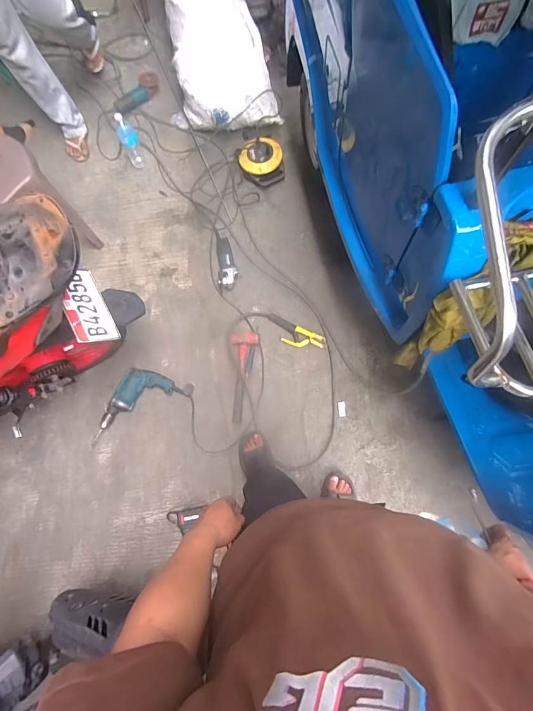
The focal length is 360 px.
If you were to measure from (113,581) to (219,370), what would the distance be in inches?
33.59

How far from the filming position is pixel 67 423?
4.728 ft

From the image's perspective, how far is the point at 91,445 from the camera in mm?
1393

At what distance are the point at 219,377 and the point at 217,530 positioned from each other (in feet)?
3.05

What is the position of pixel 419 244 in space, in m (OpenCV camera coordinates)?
(0.332, -0.240, 0.785)

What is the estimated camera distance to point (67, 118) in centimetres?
172.1

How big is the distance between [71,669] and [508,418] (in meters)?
1.17

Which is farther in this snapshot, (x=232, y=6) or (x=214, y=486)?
(x=232, y=6)

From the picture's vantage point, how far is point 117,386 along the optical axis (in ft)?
4.63

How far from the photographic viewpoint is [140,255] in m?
1.66

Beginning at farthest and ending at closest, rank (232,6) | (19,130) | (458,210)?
(19,130) → (232,6) → (458,210)

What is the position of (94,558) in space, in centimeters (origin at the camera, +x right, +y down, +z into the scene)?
(-61.8, 72.9, 127.1)

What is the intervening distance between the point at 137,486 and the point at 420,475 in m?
1.04

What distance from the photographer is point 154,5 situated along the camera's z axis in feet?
6.79

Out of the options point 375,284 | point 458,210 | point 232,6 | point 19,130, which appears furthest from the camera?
point 19,130

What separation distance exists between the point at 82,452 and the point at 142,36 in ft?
7.60

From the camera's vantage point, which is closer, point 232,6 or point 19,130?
point 232,6

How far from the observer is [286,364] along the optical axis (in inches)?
56.93

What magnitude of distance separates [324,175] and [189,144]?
3.055 ft

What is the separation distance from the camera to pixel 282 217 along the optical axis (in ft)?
5.43

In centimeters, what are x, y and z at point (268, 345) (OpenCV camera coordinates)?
(0.7, -4.0, 146.8)

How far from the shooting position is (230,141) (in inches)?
69.57

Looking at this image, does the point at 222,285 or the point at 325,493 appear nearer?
the point at 325,493
